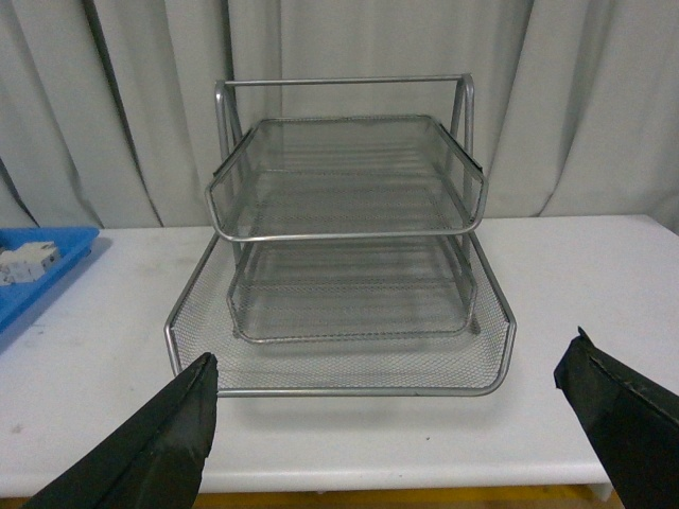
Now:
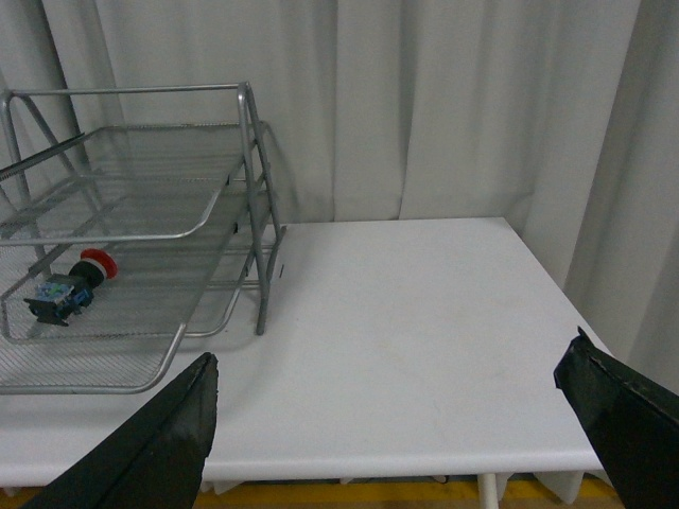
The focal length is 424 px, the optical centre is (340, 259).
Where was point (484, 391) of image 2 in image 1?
hidden
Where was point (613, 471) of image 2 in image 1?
on the gripper
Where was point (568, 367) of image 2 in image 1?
on the gripper
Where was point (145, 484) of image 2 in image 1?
on the gripper
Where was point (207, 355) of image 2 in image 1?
on the gripper
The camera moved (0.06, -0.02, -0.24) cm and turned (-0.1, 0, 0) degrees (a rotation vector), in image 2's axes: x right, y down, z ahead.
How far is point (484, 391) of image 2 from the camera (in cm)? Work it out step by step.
In image 1: hidden, so can't triangulate
Depth ≈ 42.4 cm
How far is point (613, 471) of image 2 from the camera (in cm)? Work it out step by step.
In image 1: it moves with the camera, so can't triangulate
Depth ≈ 8.5 cm
